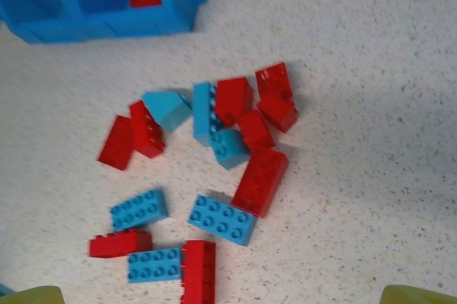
On which side of the gripper does the red lego at <266, 168> appear in the picture, right or left? Answer: Right
Can you tell me whether the blue brick at <219, 219> is more than 150mm from the gripper's fingertips in a straight line? Answer: Yes
Which vertical direction in the frame gets the red lego at <266, 168> over to the blue brick at <219, 219>? Answer: Down
Does 96mm of forward motion undershoot the red lego at <266, 168>, in terms of where the gripper's fingertips end up? Answer: Yes
